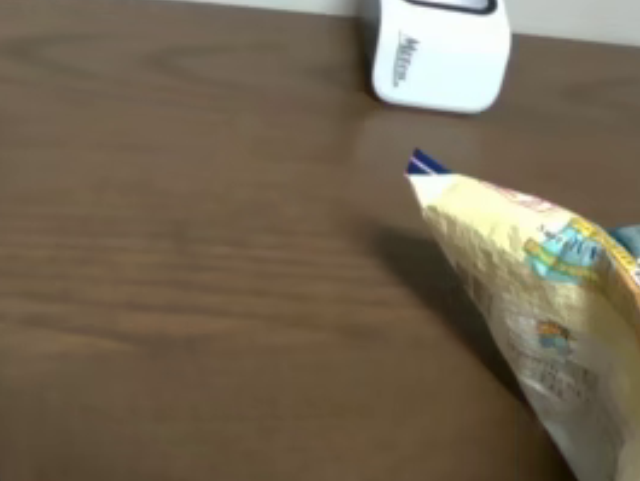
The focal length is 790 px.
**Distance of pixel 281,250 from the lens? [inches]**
Roughly 15.0 inches.

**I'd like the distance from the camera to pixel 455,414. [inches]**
Roughly 12.5 inches.

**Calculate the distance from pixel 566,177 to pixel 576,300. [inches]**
Roughly 9.0 inches.

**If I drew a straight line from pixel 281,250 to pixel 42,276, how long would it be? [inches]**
Roughly 4.2 inches.

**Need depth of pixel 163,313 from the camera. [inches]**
Roughly 13.2 inches.

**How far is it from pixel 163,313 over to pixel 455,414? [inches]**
Roughly 5.0 inches.

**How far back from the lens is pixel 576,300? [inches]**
Roughly 10.6 inches.

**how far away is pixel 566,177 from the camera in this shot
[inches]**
Roughly 18.9 inches.

